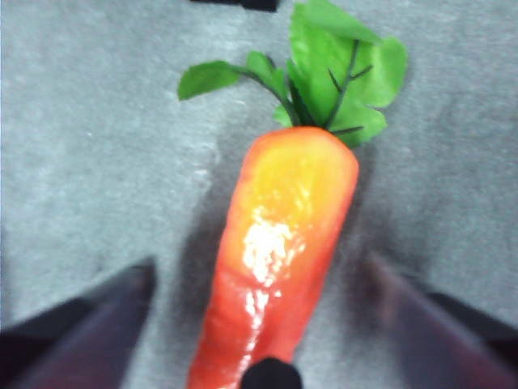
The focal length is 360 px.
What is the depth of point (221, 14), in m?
0.17
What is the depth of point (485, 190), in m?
0.14
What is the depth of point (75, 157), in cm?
16.4
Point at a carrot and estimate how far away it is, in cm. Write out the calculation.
Pixel: (295, 185)
Edge pixels: (220, 247), (324, 280)
Apparent size = √((324 − 220)² + (280 − 247)²) = 109 px
Physical size ≈ 3.5 cm
Distance = focal length × physical size / apparent size = 360 × 3.5 / 109 = 11.6 cm
